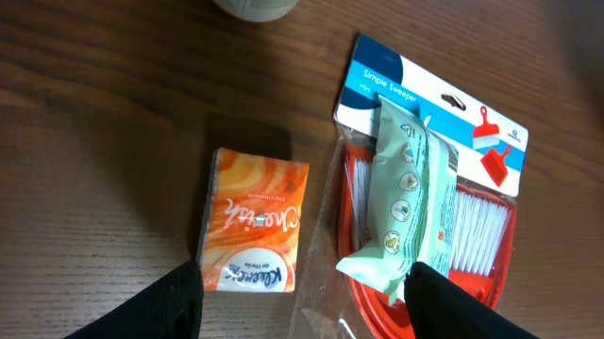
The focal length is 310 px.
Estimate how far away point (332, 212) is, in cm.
21.0
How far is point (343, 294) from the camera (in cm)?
21.2
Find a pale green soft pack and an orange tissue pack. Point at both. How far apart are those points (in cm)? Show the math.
Pale green soft pack: at (406, 203), depth ≈ 18.0 cm
Orange tissue pack: at (252, 221), depth ≈ 16.0 cm
Offset across the image ≈ 8.7 cm
Depth offset = 18.0 - 16.0 = 2.0 cm
Straight-line distance = √(offset across the image² + depth offset²) = √(8.7² + 2.0²) = 8.9 cm
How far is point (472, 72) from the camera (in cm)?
26.8
